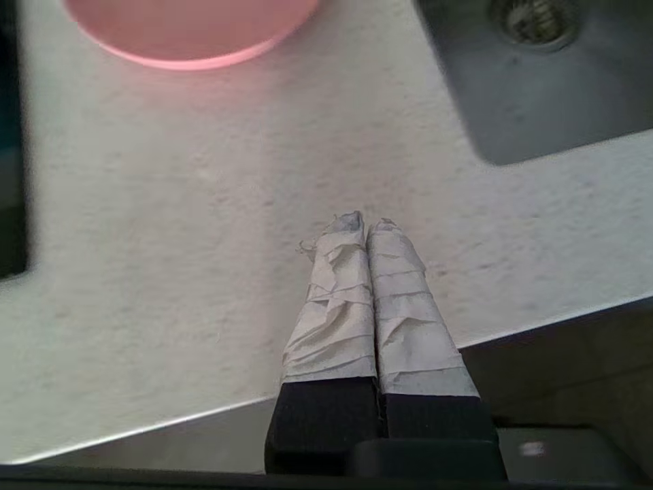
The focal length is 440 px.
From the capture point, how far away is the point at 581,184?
0.891ft

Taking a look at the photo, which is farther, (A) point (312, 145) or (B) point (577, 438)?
(B) point (577, 438)

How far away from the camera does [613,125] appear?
11.32 inches

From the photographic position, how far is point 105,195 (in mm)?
286

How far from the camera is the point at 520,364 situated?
3.539 ft

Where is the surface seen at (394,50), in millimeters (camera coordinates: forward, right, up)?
(314, 48, 138)

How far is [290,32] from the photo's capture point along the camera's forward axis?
0.290m

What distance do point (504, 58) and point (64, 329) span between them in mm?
335

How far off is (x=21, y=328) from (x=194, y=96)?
0.607 feet

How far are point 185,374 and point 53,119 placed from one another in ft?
0.671

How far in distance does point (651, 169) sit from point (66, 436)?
383 millimetres

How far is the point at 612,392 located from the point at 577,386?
0.268ft

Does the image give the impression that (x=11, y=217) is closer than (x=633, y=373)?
Yes

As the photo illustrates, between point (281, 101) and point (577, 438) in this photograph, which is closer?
point (281, 101)

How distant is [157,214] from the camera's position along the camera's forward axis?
27.9 cm

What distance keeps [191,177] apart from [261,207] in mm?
53

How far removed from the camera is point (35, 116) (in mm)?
308

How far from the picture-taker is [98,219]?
280 millimetres

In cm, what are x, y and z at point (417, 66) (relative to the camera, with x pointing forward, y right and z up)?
(30.9, 6.3, 12.4)

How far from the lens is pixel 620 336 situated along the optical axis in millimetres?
1100

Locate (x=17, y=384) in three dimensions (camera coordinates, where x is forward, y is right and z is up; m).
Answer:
(0.254, -0.182, -0.082)
